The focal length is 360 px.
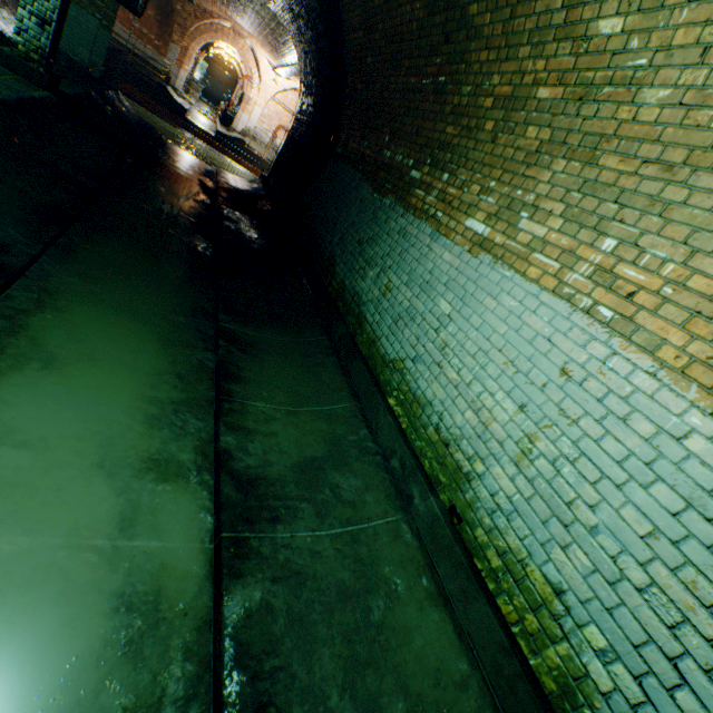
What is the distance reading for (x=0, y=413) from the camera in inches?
82.0

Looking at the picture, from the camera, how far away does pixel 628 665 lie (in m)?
1.67

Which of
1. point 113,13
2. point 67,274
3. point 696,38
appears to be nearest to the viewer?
point 696,38

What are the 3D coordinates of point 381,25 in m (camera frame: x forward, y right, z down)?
(5.45, 0.38, -5.07)

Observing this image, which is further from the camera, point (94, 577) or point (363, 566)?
point (363, 566)

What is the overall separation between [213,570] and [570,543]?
2.06m

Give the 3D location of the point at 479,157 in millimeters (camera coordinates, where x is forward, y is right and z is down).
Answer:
(3564, 1231, -1988)

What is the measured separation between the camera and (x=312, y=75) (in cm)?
991

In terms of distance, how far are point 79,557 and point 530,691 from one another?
2397mm

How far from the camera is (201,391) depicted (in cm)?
320

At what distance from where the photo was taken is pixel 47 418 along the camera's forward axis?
2221 mm

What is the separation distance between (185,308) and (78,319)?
3.92 ft

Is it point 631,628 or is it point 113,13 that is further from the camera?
point 113,13

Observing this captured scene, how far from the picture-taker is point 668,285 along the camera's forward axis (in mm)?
1990

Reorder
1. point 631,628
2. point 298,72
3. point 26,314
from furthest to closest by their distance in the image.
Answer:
point 298,72 → point 26,314 → point 631,628

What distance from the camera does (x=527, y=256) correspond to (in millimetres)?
2807

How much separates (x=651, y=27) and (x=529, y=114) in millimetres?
940

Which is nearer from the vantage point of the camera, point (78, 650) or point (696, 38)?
point (78, 650)

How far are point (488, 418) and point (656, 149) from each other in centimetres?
197

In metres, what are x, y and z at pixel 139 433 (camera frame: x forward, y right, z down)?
(2.51, -1.53, 0.55)

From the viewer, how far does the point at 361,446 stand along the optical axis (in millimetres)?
3232

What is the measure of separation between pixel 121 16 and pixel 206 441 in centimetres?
2702

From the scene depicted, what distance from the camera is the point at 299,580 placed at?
7.13ft
